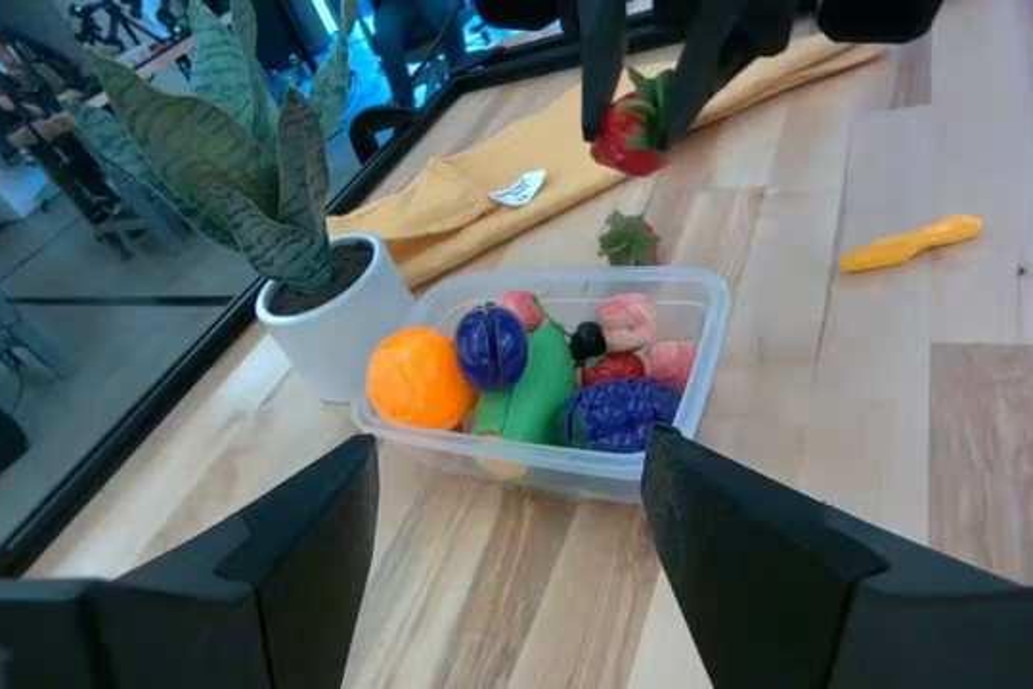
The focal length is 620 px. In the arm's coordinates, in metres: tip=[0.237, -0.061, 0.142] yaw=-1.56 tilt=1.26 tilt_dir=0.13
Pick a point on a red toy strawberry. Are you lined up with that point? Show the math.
Red toy strawberry: pixel (628, 136)
Going straight down, the gripper lands: below the picture
Error right in the picture: about 0.054 m
Error up in the picture: about 0.154 m
Picture right, in the arm's axes = (cos(yaw), sin(yaw)) = (cos(-1.56), sin(-1.56)) = (0.011, -1.000)
Picture up, in the arm's axes = (-sin(yaw), cos(yaw)) = (1.000, 0.011)
Move = error right * picture right + error up * picture up = 0.054 * (0.011, -1.000) + 0.154 * (1.000, 0.011) = (0.155, -0.052) m
New position = tip + move = (0.237, -0.061) + (0.155, -0.052) = (0.392, -0.113) m
Distance to move = sqrt(0.155^2 + (-0.052)^2) = 0.163 m
Lined up (within 0.02 m)? 0.163 >= 0.02, so no
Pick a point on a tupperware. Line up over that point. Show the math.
Tupperware: pixel (685, 307)
Going straight down, the gripper lands: below the picture
Error right in the picture: about 0.069 m
Error up in the picture: about 0.175 m
Picture right, in the arm's axes = (cos(yaw), sin(yaw)) = (cos(-1.56), sin(-1.56)) = (0.011, -1.000)
Picture up, in the arm's axes = (-sin(yaw), cos(yaw)) = (1.000, 0.011)
Move = error right * picture right + error up * picture up = 0.069 * (0.011, -1.000) + 0.175 * (1.000, 0.011) = (0.176, -0.067) m
New position = tip + move = (0.237, -0.061) + (0.176, -0.067) = (0.413, -0.128) m
Distance to move = sqrt(0.176^2 + (-0.067)^2) = 0.188 m
Lined up to begin with (within 0.02 m)? 0.188 >= 0.02, so no
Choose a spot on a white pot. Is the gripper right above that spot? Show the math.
White pot: pixel (331, 307)
Going straight down, the gripper lands: below the picture
Error right in the picture: about -0.120 m
Error up in the picture: about 0.230 m
Picture right, in the arm's axes = (cos(yaw), sin(yaw)) = (cos(-1.56), sin(-1.56)) = (0.011, -1.000)
Picture up, in the arm's axes = (-sin(yaw), cos(yaw)) = (1.000, 0.011)
Move = error right * picture right + error up * picture up = -0.120 * (0.011, -1.000) + 0.230 * (1.000, 0.011) = (0.229, 0.123) m
New position = tip + move = (0.237, -0.061) + (0.229, 0.123) = (0.466, 0.062) m
Distance to move = sqrt(0.229^2 + 0.123^2) = 0.260 m
Lined up (within 0.02 m)? 0.260 >= 0.02, so no
